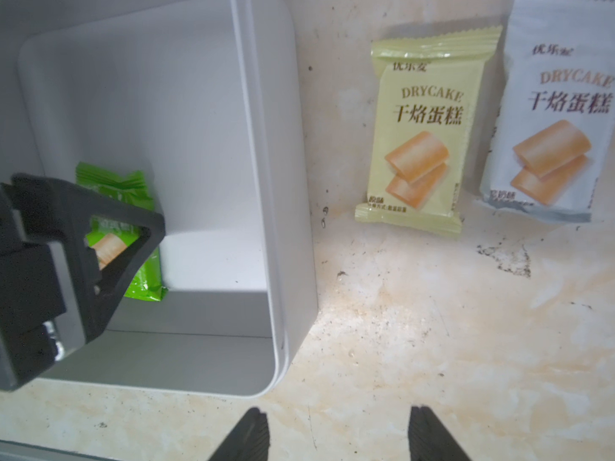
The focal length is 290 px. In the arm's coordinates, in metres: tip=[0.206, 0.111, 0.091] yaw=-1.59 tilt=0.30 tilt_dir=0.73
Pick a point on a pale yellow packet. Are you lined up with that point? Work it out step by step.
Pale yellow packet: at (423, 130)
Spot straight below the gripper: (370, 301)
Offset right in the picture ≈ 0.023 m
Offset up in the picture ≈ 0.088 m
Picture right, in the arm's axes = (cos(yaw), sin(yaw)) = (cos(-1.59), sin(-1.59)) = (-0.019, -1.000)
Picture up, in the arm's axes = (-sin(yaw), cos(yaw)) = (1.000, -0.019)
Move = offset right × picture right + offset up × picture up = 0.023 × (-0.019, -1.000) + 0.088 × (1.000, -0.019) = (0.088, -0.025) m
New position = tip + move = (0.206, 0.111) + (0.088, -0.025) = (0.294, 0.086) m
Distance to move = √(0.088² + (-0.025)²) = 0.091 m
Lined up (within 0.02 m)? 0.091 ≥ 0.02, so no
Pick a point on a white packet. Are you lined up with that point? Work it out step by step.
White packet: at (555, 111)
Spot straight below the gripper: (370, 301)
Offset right in the picture ≈ 0.077 m
Offset up in the picture ≈ 0.095 m
Picture right, in the arm's axes = (cos(yaw), sin(yaw)) = (cos(-1.59), sin(-1.59)) = (-0.019, -1.000)
Picture up, in the arm's axes = (-sin(yaw), cos(yaw)) = (1.000, -0.019)
Move = offset right × picture right + offset up × picture up = 0.077 × (-0.019, -1.000) + 0.095 × (1.000, -0.019) = (0.094, -0.079) m
New position = tip + move = (0.206, 0.111) + (0.094, -0.079) = (0.300, 0.032) m
Distance to move = √(0.094² + (-0.079)²) = 0.123 m
Lined up (within 0.02 m)? 0.123 ≥ 0.02, so no
